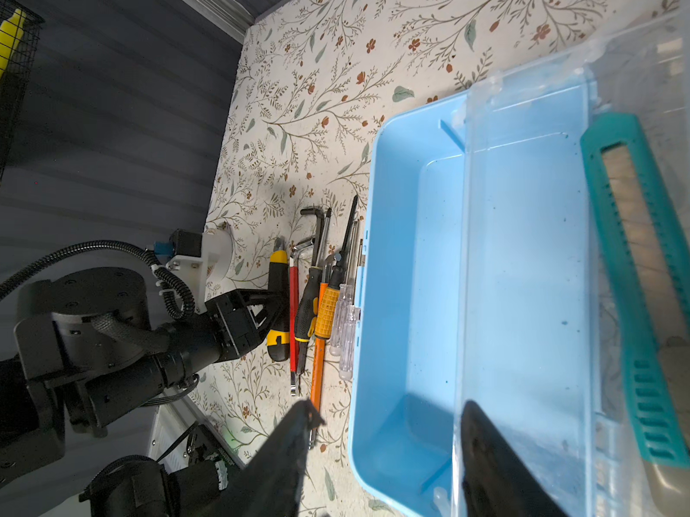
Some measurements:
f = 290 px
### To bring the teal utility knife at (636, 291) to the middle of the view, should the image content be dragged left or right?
left

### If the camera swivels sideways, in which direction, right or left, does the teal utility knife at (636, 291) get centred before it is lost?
right

